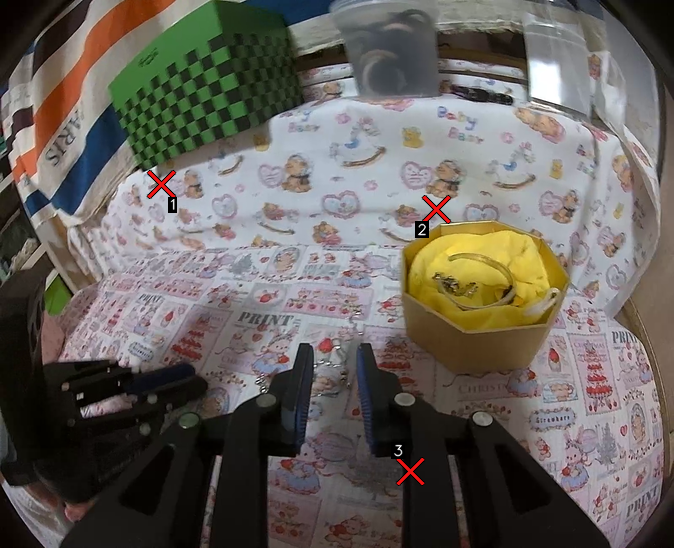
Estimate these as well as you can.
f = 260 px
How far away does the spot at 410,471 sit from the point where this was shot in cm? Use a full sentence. The camera is separated from the spot at 410,471 by 4.9 centimetres.
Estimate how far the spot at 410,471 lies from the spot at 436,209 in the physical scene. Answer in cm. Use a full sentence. A string stretched from the spot at 436,209 to the spot at 410,471 would measure 21.2 centimetres.
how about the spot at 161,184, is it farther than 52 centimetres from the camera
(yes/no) no
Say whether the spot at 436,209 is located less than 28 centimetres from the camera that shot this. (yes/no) yes
